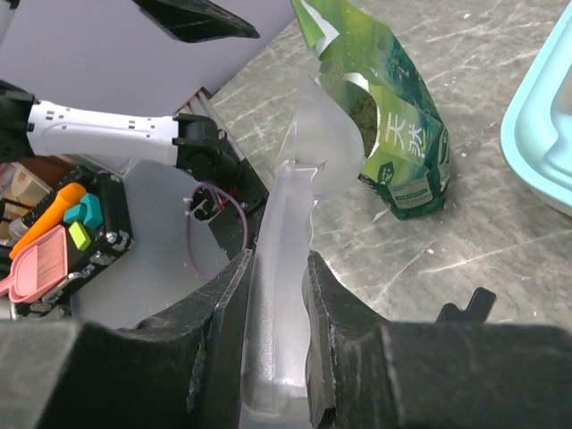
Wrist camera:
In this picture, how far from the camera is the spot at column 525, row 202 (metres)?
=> 0.418 metres
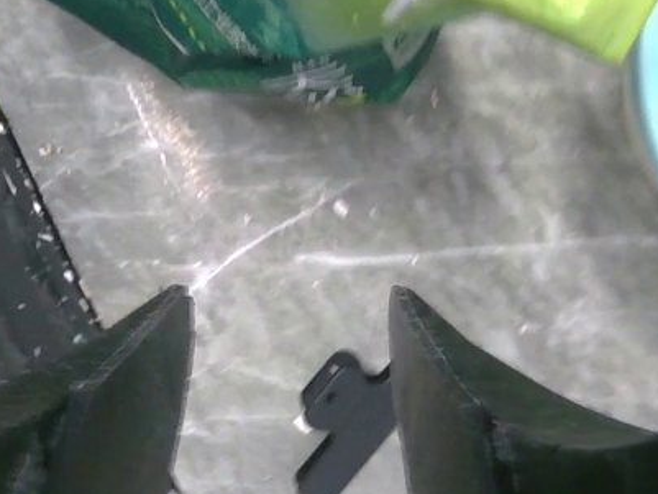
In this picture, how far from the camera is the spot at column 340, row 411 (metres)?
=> 0.300 metres
